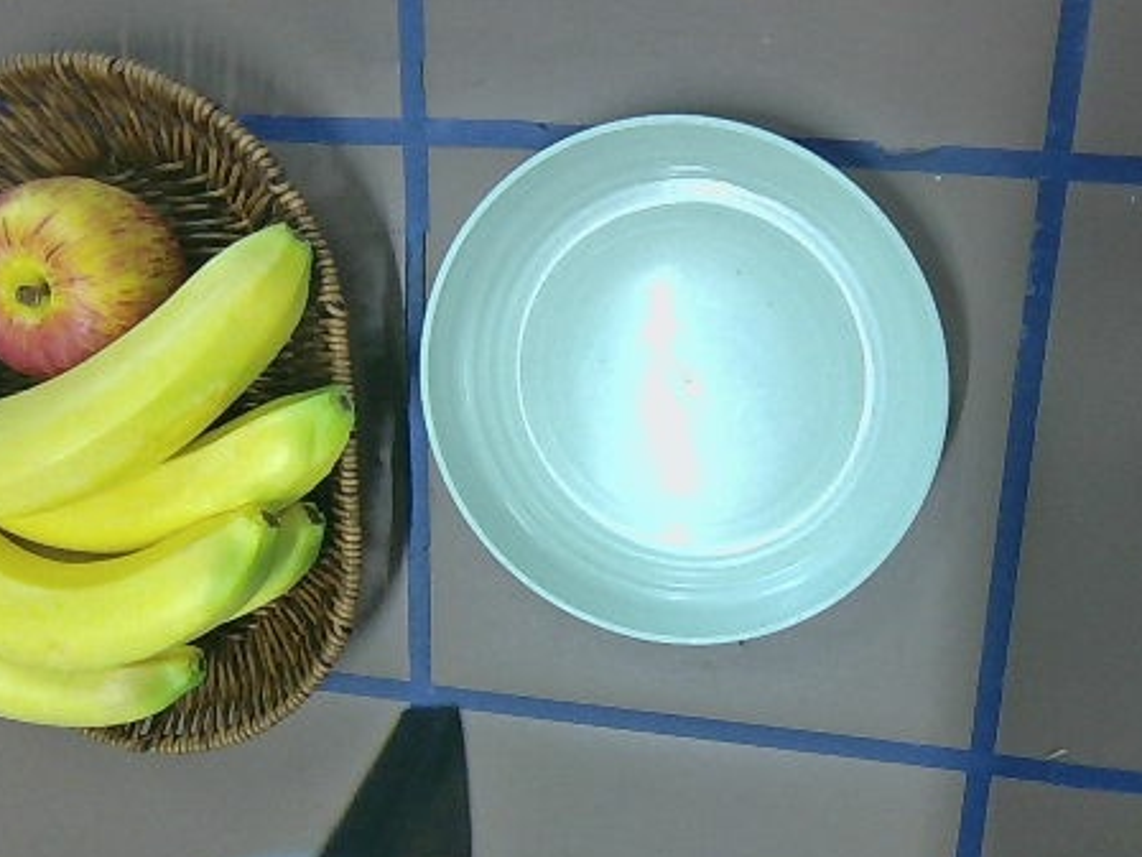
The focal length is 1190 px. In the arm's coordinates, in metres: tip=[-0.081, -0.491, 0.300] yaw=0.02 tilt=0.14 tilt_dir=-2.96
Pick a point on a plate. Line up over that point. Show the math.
Plate: at (681, 373)
Where the gripper would land: (889, 367)
Offset right in the picture ≈ -0.078 m
Offset up in the picture ≈ -0.003 m
Picture right, in the arm's axes = (cos(yaw), sin(yaw)) = (cos(0.02), sin(0.02)) = (1.000, 0.020)
Picture up, in the arm's axes = (-sin(yaw), cos(yaw)) = (-0.020, 1.000)
Move = offset right × picture right + offset up × picture up = -0.078 × (1.000, 0.020) + (-0.003) × (-0.020, 1.000) = (-0.078, -0.005) m
New position = tip + move = (-0.081, -0.491) + (-0.078, -0.005) = (-0.159, -0.496) m
Distance to move = √((-0.078)² + (-0.005)²) = 0.078 m
Lined up before moving (within 0.02 m)? 0.078 ≥ 0.02, so no
